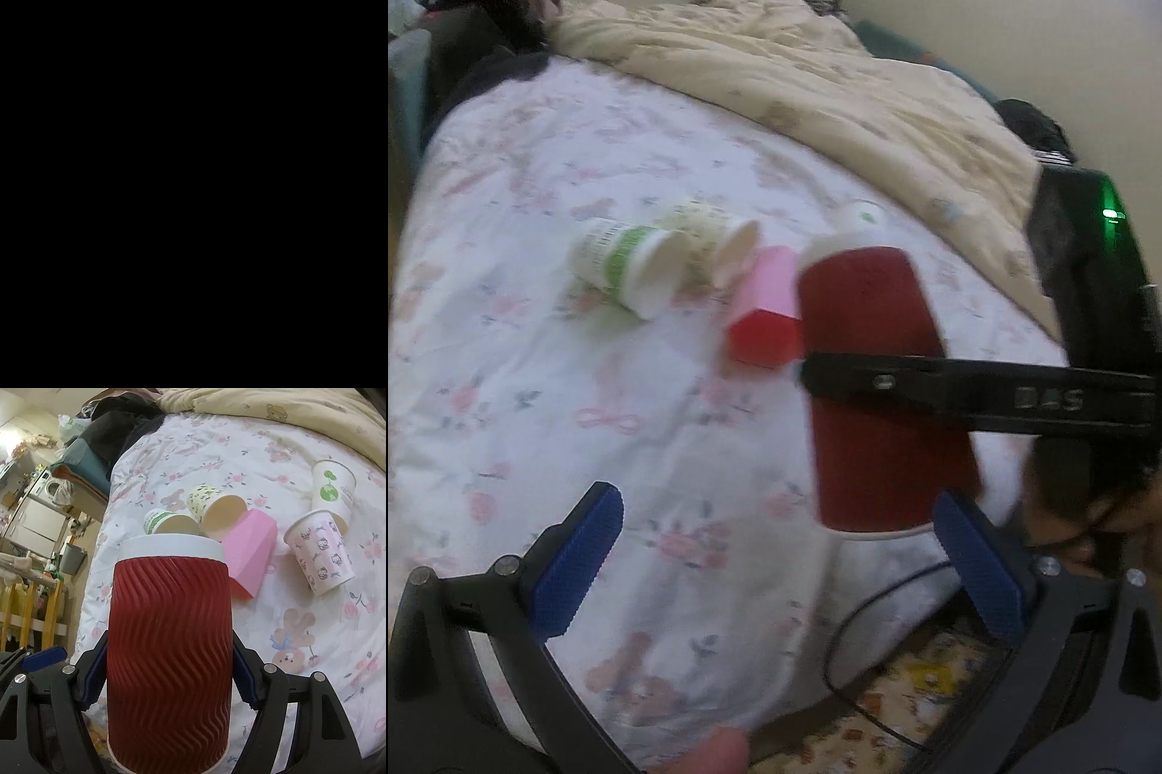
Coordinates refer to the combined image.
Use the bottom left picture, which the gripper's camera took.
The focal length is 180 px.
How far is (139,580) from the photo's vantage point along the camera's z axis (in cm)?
7.3

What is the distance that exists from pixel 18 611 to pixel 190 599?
1.942 m

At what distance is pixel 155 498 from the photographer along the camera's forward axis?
1.178ft

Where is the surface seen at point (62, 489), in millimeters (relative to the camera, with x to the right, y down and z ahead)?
(-610, -454, 634)

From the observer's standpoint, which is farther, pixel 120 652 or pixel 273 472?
pixel 273 472

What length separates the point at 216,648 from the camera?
7.7 cm

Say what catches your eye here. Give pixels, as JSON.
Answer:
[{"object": "green-sprout cup", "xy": [332, 489]}]

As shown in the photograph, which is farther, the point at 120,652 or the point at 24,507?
the point at 24,507

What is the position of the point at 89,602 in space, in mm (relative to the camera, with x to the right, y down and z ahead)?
(-203, 42, 319)

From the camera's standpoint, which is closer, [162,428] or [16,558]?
[162,428]

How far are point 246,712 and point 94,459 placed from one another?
737 mm

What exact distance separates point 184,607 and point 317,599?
0.176 meters

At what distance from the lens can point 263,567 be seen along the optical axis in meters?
0.185

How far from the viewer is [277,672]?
7.1cm

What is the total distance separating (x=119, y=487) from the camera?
1.480ft

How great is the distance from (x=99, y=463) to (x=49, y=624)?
1280 millimetres

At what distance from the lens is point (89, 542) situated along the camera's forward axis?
144.9 centimetres

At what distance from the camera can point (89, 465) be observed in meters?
0.434
